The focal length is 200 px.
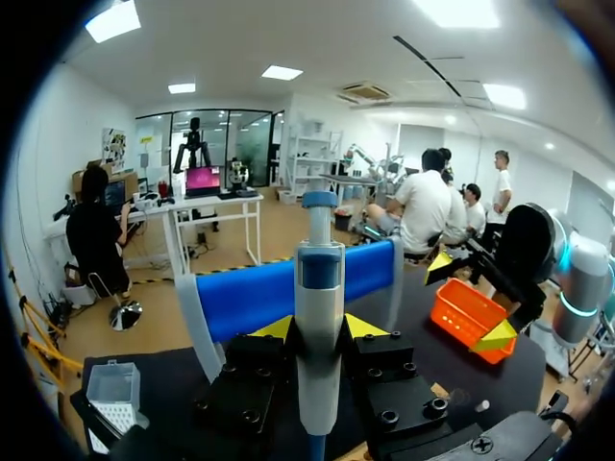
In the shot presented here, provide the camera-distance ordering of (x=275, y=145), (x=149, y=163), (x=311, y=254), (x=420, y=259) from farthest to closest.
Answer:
(x=275, y=145)
(x=149, y=163)
(x=420, y=259)
(x=311, y=254)

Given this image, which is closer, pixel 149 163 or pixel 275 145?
pixel 149 163

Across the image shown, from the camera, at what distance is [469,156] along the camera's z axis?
372.5 cm

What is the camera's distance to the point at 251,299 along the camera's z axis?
18.8 centimetres

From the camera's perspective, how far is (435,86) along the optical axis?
2.117 meters

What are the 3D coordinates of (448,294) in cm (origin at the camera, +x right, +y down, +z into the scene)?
(41.4, 17.2, 53.3)

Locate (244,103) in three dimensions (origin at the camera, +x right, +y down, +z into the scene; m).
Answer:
(-1.953, -3.684, 4.339)

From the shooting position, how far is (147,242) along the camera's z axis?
7.041ft

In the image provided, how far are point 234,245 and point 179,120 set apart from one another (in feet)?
13.733

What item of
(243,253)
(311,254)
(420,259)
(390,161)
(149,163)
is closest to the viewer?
(311,254)

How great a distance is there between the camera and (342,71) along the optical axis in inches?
96.64

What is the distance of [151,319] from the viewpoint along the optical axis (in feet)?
3.629

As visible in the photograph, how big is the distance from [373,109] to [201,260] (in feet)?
16.171

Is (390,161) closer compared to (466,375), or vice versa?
(466,375)

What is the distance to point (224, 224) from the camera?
293.4cm

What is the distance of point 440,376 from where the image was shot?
0.317m

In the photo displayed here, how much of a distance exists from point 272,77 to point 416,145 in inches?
170.89

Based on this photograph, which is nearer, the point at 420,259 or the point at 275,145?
the point at 420,259

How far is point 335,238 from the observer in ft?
9.338

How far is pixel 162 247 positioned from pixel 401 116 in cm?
585.3

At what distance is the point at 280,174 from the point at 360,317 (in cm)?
473.7

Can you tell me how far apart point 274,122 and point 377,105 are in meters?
2.816

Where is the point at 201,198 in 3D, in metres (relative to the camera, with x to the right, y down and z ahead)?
(-0.989, -0.356, 1.518)
